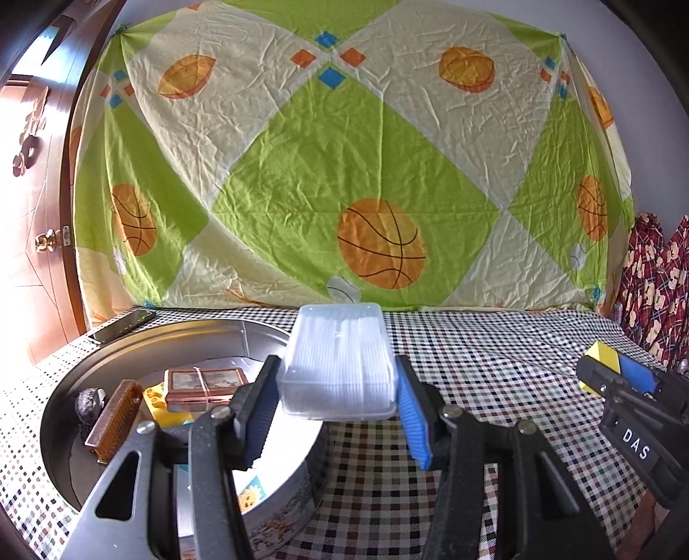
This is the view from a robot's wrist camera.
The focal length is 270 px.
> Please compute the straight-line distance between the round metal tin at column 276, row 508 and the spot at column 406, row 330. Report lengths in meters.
Around 0.359 m.
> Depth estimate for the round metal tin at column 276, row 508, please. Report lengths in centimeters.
Around 9.4 cm.
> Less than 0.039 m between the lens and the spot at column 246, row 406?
Nope.
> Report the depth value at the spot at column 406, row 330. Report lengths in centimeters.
Around 42.0 cm.
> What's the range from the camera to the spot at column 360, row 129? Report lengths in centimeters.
Around 37.5 cm.
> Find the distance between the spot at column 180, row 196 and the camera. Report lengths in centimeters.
Around 42.2 cm.
